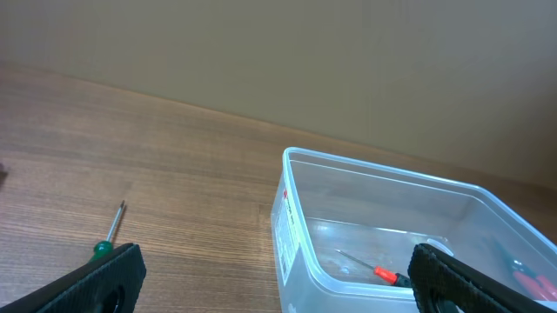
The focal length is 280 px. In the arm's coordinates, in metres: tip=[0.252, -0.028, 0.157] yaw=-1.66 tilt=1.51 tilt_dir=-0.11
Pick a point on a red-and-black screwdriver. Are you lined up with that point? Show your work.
Red-and-black screwdriver: pixel (387, 276)
Where the gripper would land if lowered straight down: below the picture
Gap right in the picture ≈ 0.184 m
Gap up in the picture ≈ 0.153 m
Picture right, in the arm's axes = (cos(yaw), sin(yaw)) = (cos(-1.66), sin(-1.66)) = (-0.089, -0.996)
Picture up, in the arm's axes = (-sin(yaw), cos(yaw)) = (0.996, -0.089)
Move = gap right × picture right + gap up × picture up = 0.184 × (-0.089, -0.996) + 0.153 × (0.996, -0.089) = (0.136, -0.197) m
Goal = tip + move = (0.252, -0.028) + (0.136, -0.197) = (0.388, -0.225) m
Length of the move = √(0.136² + (-0.197)²) = 0.239 m
Lined up (within 0.02 m)? 0.239 ≥ 0.02, so no
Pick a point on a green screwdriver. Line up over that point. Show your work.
Green screwdriver: pixel (109, 236)
Where the gripper would land if lowered straight down: below the picture
Gap right in the picture ≈ -0.121 m
Gap up in the picture ≈ 0.133 m
Picture right, in the arm's axes = (cos(yaw), sin(yaw)) = (cos(-1.66), sin(-1.66)) = (-0.089, -0.996)
Picture up, in the arm's axes = (-sin(yaw), cos(yaw)) = (0.996, -0.089)
Move = gap right × picture right + gap up × picture up = -0.121 × (-0.089, -0.996) + 0.133 × (0.996, -0.089) = (0.143, 0.109) m
Goal = tip + move = (0.252, -0.028) + (0.143, 0.109) = (0.395, 0.081) m
Length of the move = √(0.143² + 0.109²) = 0.180 m
Lined up before moving (within 0.02 m)? 0.180 ≥ 0.02, so no
